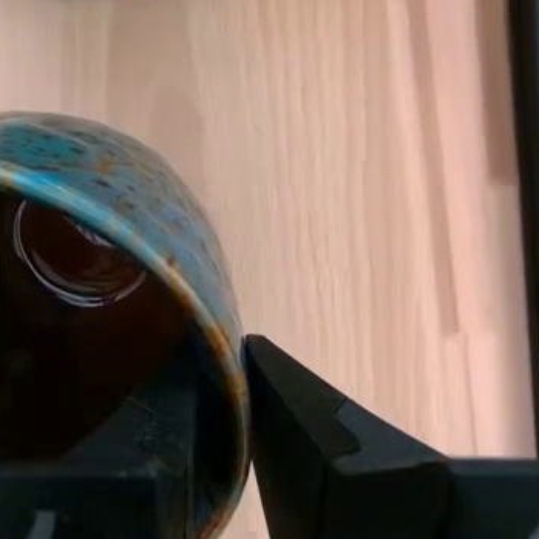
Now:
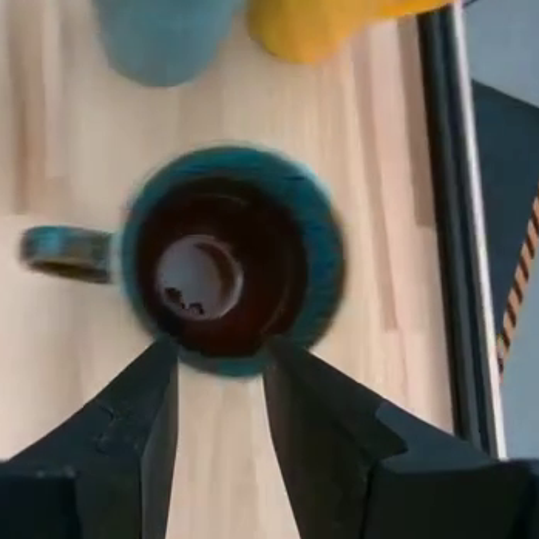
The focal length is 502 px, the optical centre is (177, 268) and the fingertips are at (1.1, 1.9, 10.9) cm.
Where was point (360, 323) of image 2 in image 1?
[409, 327]
